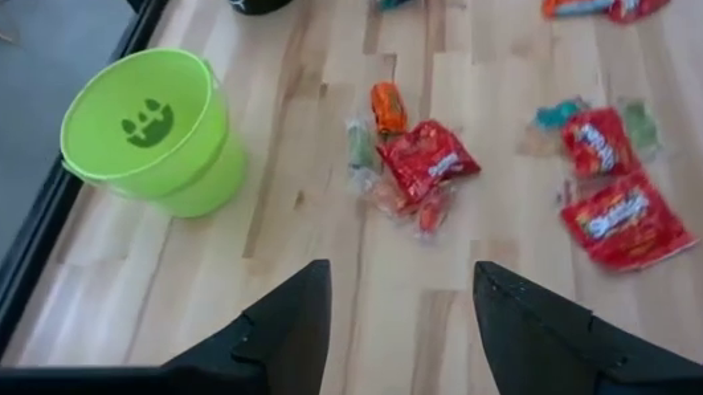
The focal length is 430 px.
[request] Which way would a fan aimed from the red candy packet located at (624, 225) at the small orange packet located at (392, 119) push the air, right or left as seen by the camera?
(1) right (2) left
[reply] 2
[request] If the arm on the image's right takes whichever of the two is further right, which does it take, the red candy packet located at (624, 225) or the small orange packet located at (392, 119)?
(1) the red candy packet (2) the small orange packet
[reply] 1
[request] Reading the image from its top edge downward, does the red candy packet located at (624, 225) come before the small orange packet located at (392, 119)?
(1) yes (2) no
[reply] 2
